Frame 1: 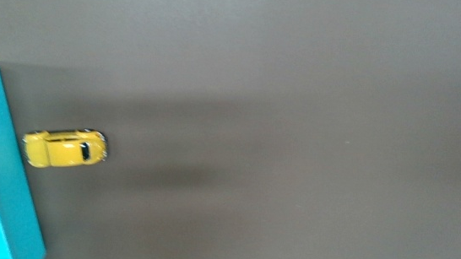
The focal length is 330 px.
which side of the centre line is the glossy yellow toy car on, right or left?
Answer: Left
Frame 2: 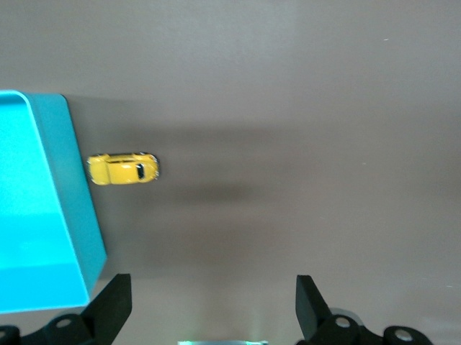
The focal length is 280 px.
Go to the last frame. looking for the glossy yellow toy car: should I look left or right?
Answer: Left
